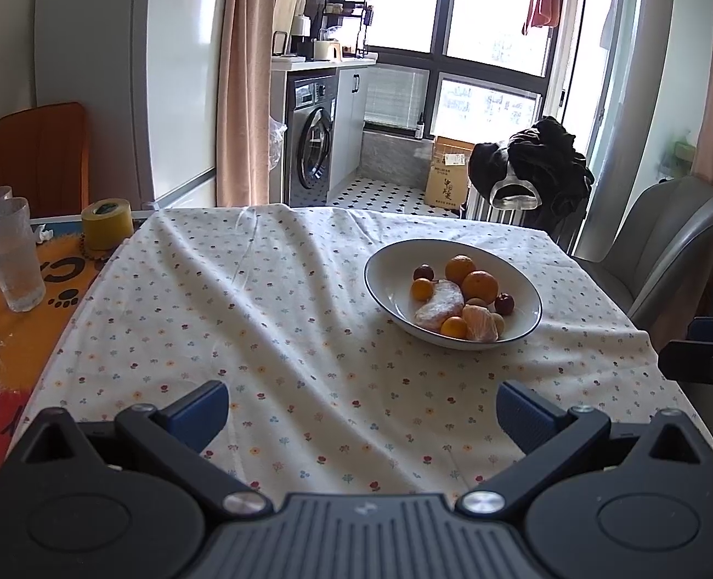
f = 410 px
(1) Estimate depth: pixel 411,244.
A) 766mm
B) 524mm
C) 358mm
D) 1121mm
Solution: B
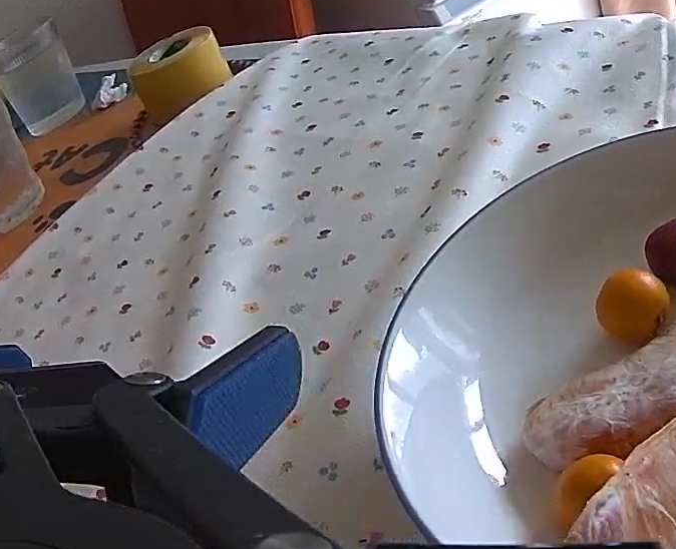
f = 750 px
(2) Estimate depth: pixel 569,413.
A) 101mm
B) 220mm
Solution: B
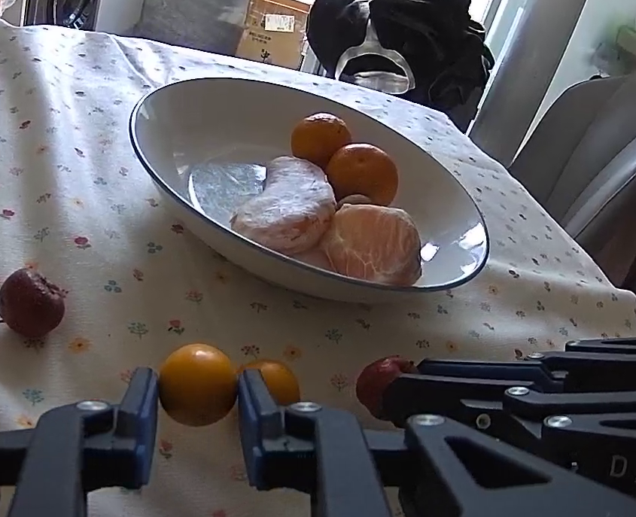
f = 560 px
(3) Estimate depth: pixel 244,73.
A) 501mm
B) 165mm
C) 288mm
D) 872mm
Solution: A
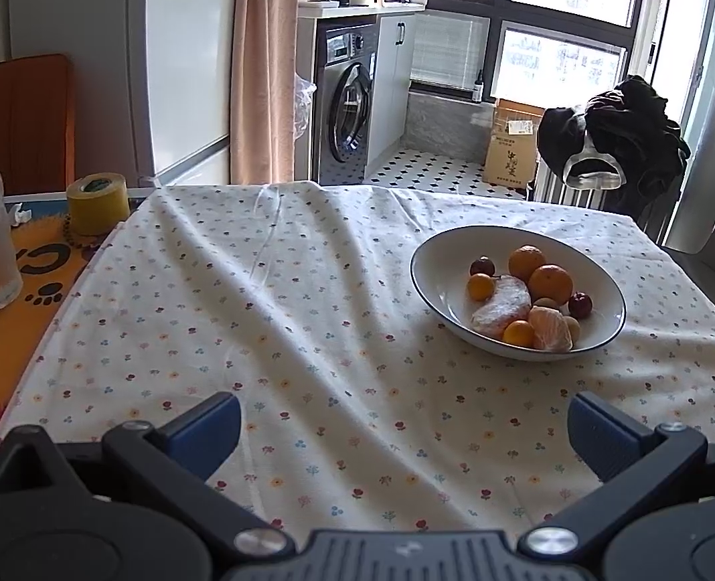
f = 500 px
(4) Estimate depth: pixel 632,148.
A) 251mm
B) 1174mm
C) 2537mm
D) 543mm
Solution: B
